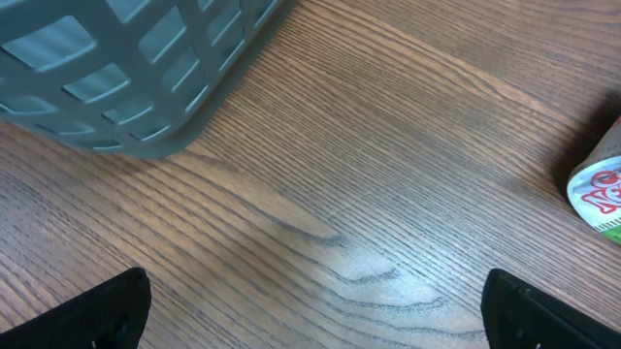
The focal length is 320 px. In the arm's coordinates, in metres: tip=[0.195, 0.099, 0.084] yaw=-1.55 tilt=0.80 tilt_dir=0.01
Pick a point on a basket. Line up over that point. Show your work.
Basket: pixel (121, 77)
Going straight down, the gripper lands at: (306, 287)
Offset right in the picture ≈ -0.077 m
Offset up in the picture ≈ 0.079 m
Picture right, in the arm's axes = (cos(yaw), sin(yaw)) = (cos(-1.55), sin(-1.55)) = (0.021, -1.000)
Picture up, in the arm's axes = (-sin(yaw), cos(yaw)) = (1.000, 0.021)
Move = offset right * picture right + offset up * picture up = -0.077 * (0.021, -1.000) + 0.079 * (1.000, 0.021) = (0.077, 0.079) m
Goal = tip + move = (0.195, 0.099) + (0.077, 0.079) = (0.272, 0.178) m
Distance to move = sqrt(0.077^2 + 0.079^2) = 0.110 m
Already lined up (within 0.02 m)? 0.110 >= 0.02, so no
